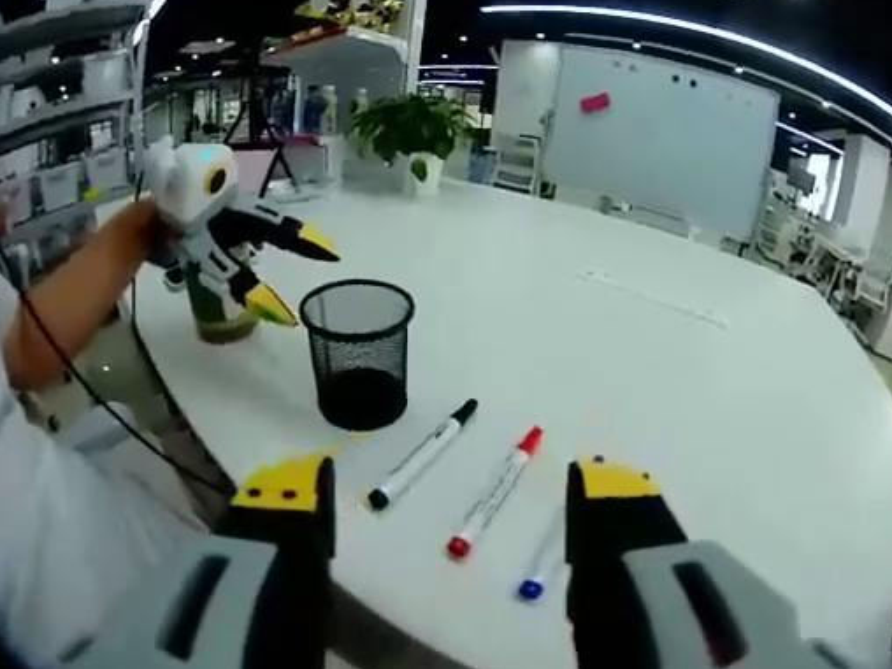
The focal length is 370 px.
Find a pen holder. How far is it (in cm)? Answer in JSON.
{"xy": [357, 353], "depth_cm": 24.3}
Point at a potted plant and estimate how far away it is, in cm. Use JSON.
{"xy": [406, 130], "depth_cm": 96.6}
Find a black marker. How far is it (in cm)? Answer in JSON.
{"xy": [422, 452], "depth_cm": 25.2}
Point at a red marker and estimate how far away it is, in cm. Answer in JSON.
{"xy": [496, 490], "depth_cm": 22.3}
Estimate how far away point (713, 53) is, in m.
3.077
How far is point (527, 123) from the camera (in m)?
4.887
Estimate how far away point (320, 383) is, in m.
0.269
